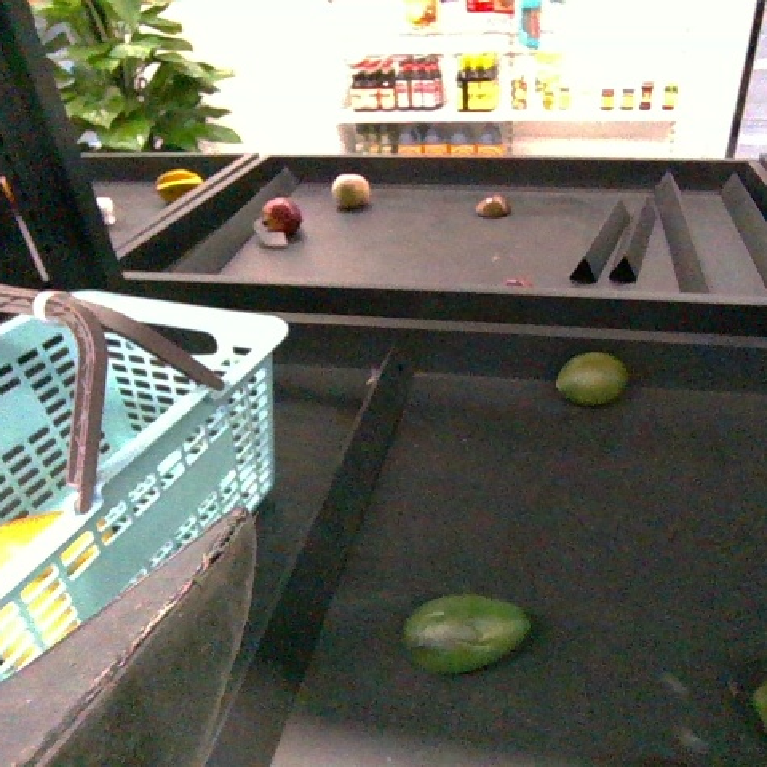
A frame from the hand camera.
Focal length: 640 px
Question: Vertical misalignment, gripper frame, to the green fruits @ x=465, y=635: how much and which way? Reply in plain English.
Answer: 0.345 m down in the wrist view.

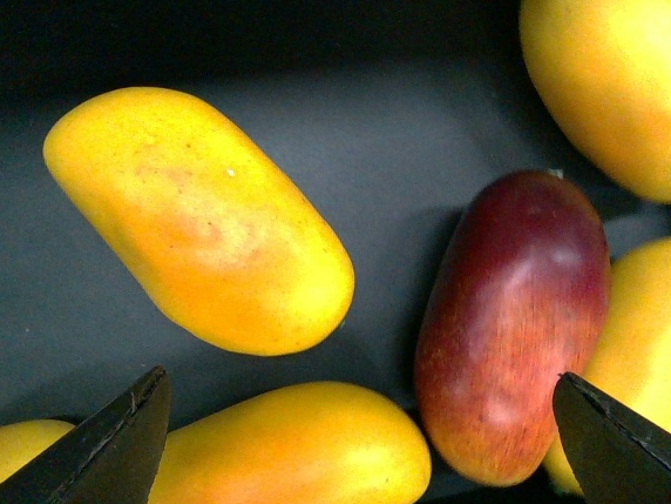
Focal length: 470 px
Question: Vertical misalignment, gripper frame, to the yellow-orange mango @ x=287, y=463: how much and which way? Reply in plain English.
Answer: 0.057 m down in the wrist view.

